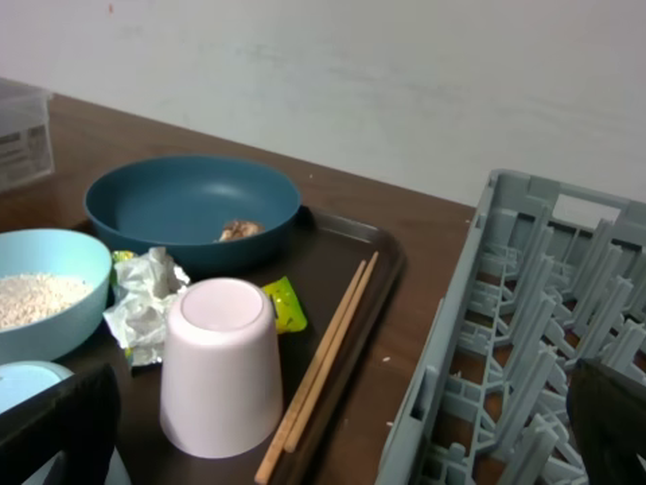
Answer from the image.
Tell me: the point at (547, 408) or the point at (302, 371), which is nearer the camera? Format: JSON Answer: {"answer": "point at (547, 408)"}
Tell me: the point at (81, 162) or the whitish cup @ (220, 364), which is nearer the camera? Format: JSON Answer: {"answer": "whitish cup @ (220, 364)"}
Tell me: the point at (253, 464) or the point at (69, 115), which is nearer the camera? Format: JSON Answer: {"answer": "point at (253, 464)"}
